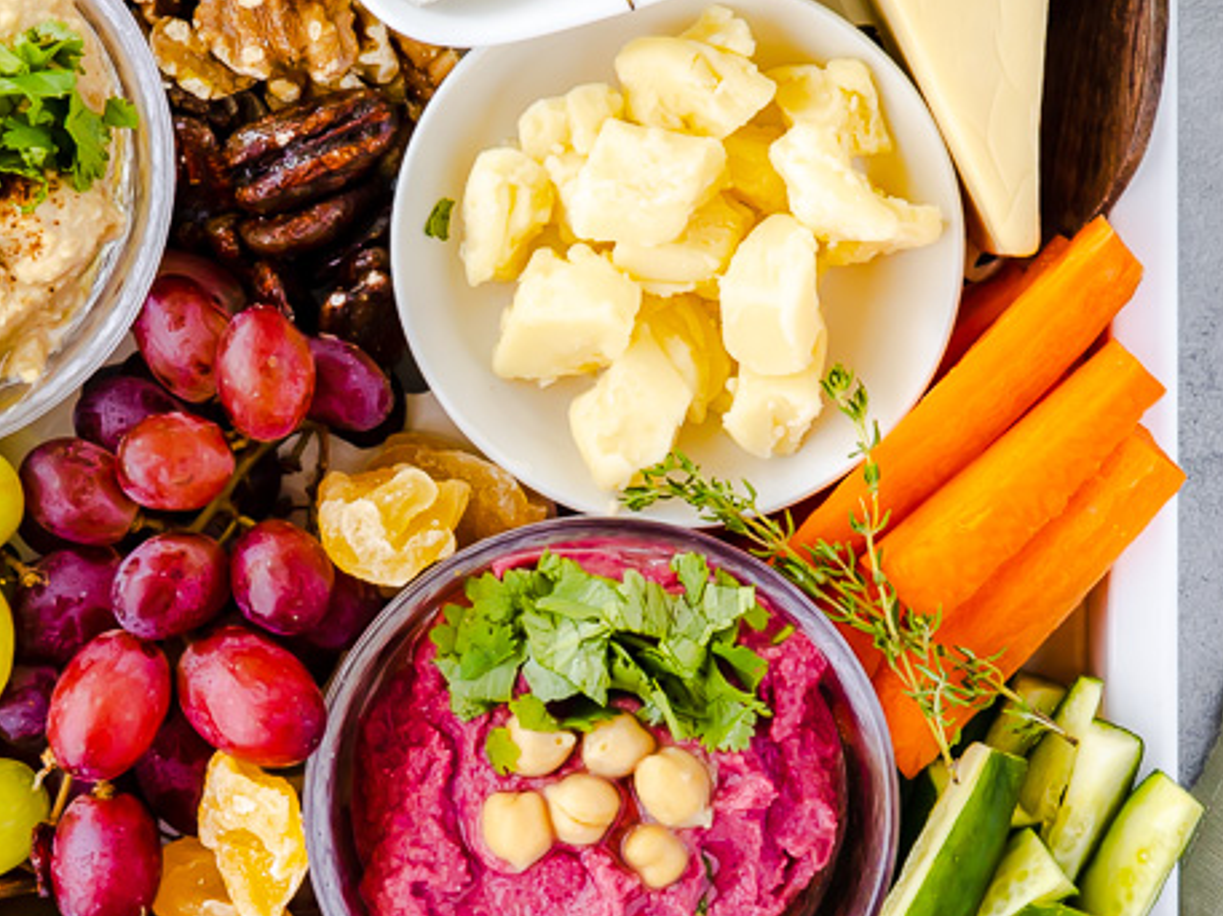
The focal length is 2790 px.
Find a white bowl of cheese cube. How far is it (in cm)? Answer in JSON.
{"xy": [675, 247], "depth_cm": 49.3}
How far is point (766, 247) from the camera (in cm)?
48.8
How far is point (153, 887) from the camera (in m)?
0.51
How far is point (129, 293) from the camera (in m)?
0.50
